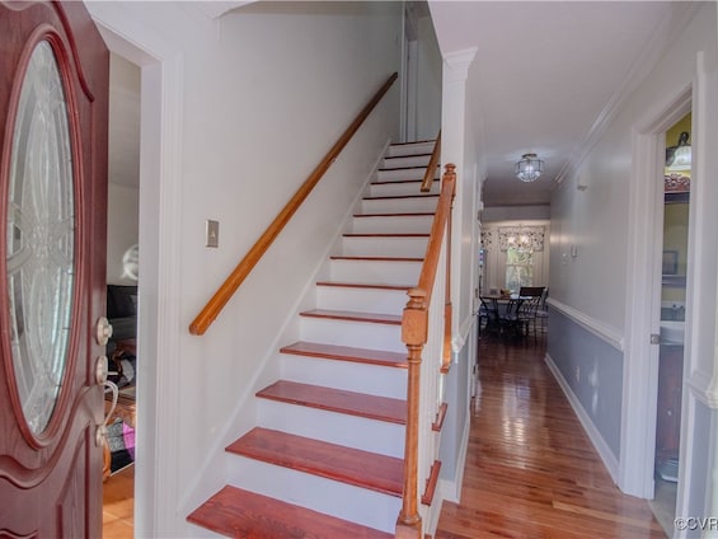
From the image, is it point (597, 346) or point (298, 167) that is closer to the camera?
point (298, 167)

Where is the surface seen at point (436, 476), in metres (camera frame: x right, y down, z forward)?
(0.34, 0.91, 1.70)

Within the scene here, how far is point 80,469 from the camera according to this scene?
92cm

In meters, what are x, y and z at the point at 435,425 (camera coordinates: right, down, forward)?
(0.33, 0.68, 1.69)

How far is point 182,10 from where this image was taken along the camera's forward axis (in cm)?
149

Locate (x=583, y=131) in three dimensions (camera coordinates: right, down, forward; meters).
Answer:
(1.88, -1.15, 3.26)

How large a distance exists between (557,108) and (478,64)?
97 cm

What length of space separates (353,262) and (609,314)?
184cm

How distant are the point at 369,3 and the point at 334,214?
2.32m

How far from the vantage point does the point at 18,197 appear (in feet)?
2.20

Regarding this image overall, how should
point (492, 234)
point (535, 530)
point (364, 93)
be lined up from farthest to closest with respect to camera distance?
1. point (492, 234)
2. point (364, 93)
3. point (535, 530)

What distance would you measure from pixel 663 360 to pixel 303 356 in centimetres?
230

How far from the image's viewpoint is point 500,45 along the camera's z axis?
2.00m

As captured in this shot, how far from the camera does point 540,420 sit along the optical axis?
342 cm

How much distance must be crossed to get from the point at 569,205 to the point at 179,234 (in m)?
4.26

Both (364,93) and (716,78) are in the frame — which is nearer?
(716,78)

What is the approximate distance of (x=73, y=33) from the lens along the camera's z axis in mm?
828

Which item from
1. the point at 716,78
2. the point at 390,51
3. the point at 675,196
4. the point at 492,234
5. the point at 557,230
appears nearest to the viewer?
the point at 716,78

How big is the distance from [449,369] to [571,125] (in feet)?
7.58

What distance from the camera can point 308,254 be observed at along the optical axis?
257 cm

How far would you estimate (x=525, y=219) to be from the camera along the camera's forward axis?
24.8ft

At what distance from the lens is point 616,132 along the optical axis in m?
2.73
